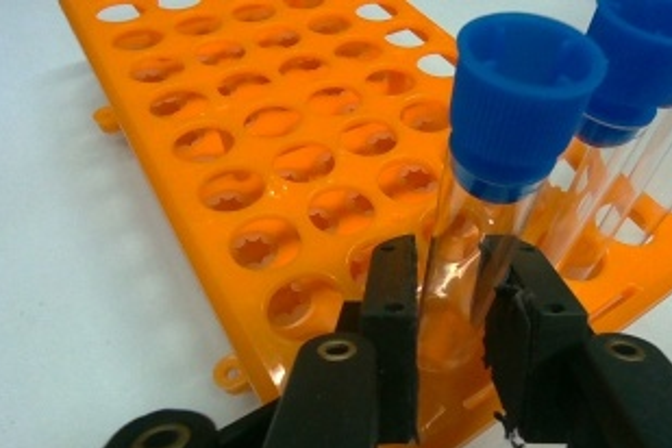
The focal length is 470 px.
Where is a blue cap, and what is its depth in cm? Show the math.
Pixel: (499, 94)
Endpoints: (453, 102), (581, 114)
Apparent span = √((581 − 453)² + (114 − 102)²) = 129 px
Actual span ≈ 1.2 cm
Depth = focal length × actual span / apparent span = 470 × 1.2 / 129 = 4.4 cm
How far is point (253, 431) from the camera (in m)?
0.068
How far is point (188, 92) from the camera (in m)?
0.158
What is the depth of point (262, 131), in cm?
15.2
